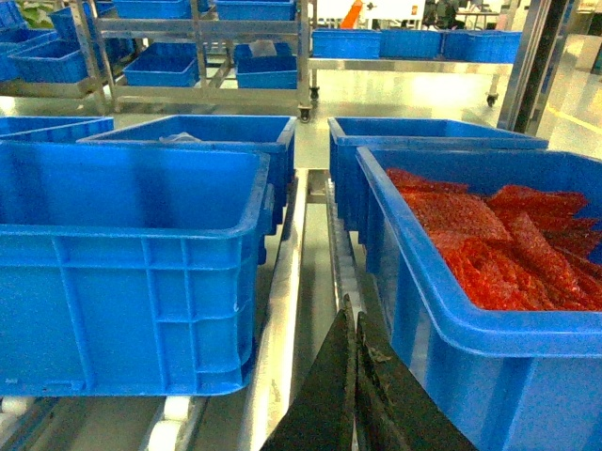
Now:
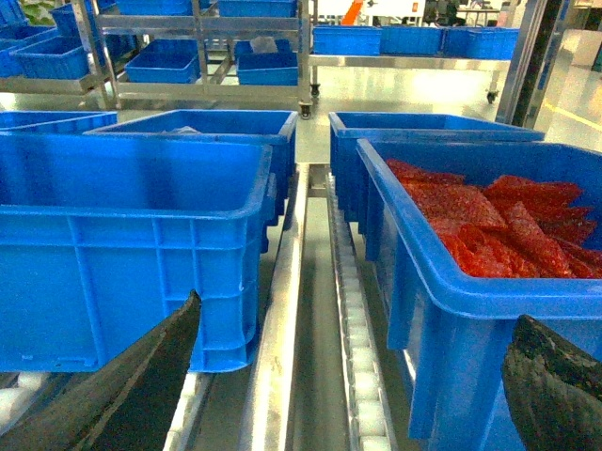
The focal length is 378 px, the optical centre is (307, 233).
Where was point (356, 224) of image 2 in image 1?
[356, 233]
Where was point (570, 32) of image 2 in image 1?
[574, 36]
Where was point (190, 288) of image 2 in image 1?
[182, 310]
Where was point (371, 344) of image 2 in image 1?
hidden
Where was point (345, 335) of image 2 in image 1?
hidden
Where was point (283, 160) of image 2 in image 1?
[281, 168]
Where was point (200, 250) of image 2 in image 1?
[193, 270]
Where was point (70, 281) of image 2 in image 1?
[55, 303]
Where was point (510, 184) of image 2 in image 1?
[514, 194]
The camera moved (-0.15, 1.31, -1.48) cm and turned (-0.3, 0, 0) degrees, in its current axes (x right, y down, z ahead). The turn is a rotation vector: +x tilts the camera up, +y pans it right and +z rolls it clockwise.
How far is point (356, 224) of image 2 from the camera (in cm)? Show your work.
Match in image 1: (356, 233)
Lens distortion: small
Corrected for the turn = (356, 233) rotated by (0.3, 0, 0) degrees = (356, 231)
Shift in y = 231 - 224 = 7 px, too small to triangulate
Depth by eye ≈ 74.4 cm
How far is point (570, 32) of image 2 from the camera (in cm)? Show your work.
Match in image 1: (574, 36)
Lens distortion: small
Corrected for the turn = (574, 36) rotated by (0.3, 0, 0) degrees = (575, 33)
Shift in x = 575 - 570 = 5 px, too small to triangulate
Depth by eye ≈ 75.7 cm
